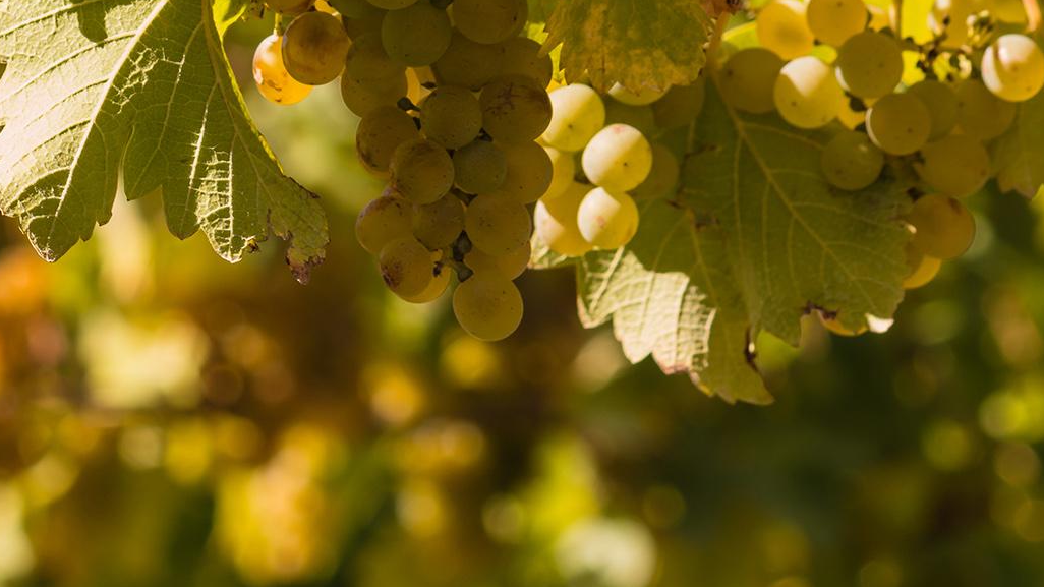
(1) Can you tell how far the vine leaf located at [118, 87] is from the camera (centimetres)? Format: JSON
Solution: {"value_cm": 51.1}
(2) What's the camera's distance to the small grape cluster located at [893, 96] (centimetres)? Format: JSON
Solution: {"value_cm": 55.4}
(3) The spot at [827, 177] — depth (centimetres)? Format: JSON
Solution: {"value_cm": 55.6}
(4) The spot at [263, 201] is how far from the camera (centimetres)? Format: JSON
Solution: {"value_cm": 50.3}
(5) What's the distance from my viewpoint to the spot at [466, 14] (centimetres)? Format: JSON
Solution: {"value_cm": 48.3}
(6) what is distance of the spot at [844, 260] to the camera
[centimetres] Format: JSON
Solution: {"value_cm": 55.2}
